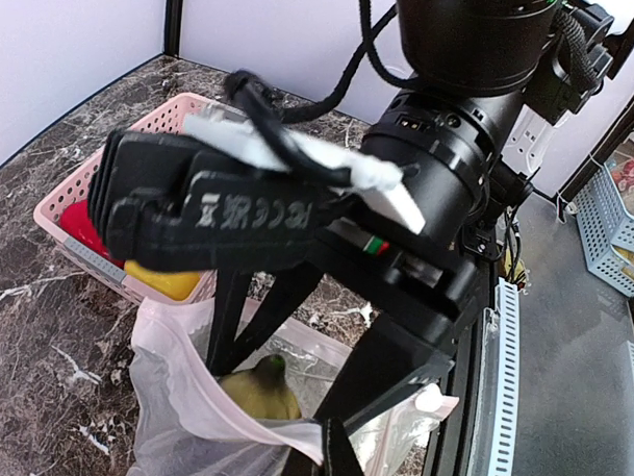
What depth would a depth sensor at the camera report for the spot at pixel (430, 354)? ~103 mm
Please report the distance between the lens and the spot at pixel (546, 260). ~580 mm
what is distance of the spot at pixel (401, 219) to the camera ~119 mm
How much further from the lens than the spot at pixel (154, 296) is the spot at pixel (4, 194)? ~98 mm
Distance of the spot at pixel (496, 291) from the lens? ~496 mm
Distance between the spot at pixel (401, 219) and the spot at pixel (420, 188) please ~20 mm
